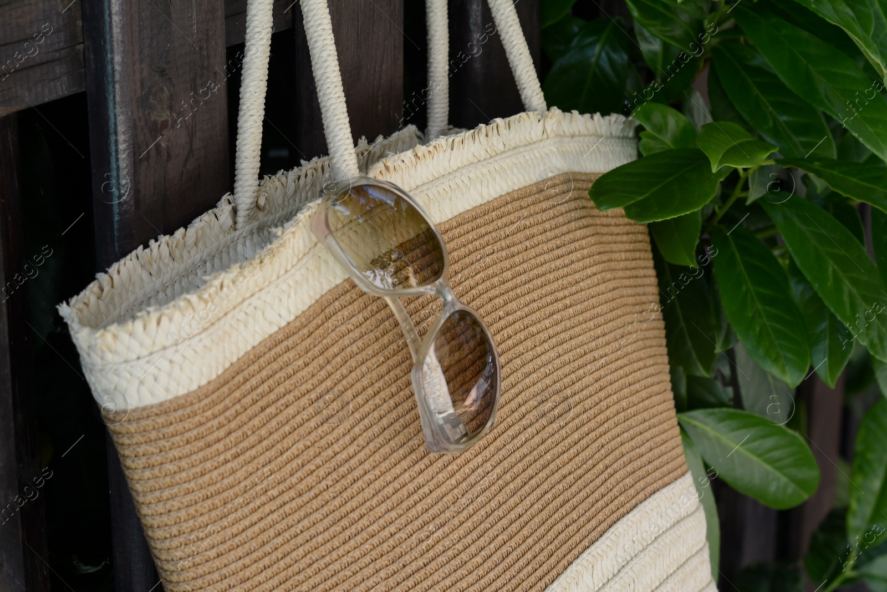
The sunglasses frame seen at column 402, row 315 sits 50.5cm from the camera.
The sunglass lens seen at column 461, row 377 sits 51.2cm from the camera.
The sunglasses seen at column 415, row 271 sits 50.4cm from the camera.
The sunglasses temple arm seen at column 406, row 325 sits 50.6cm from the camera.
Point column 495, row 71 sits 72.2cm from the camera.
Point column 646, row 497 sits 64.2cm from the camera.
